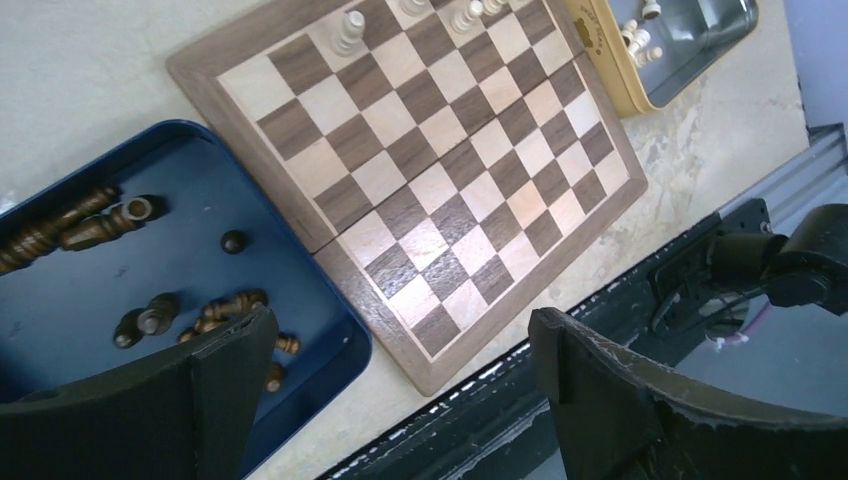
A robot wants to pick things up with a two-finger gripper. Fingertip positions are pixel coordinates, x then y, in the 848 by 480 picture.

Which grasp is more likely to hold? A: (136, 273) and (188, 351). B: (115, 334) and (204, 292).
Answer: A

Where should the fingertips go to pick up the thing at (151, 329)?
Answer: [[132, 296], [191, 329]]

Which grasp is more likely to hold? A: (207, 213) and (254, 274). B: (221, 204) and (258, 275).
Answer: A

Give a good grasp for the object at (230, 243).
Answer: [[210, 217], [255, 268]]

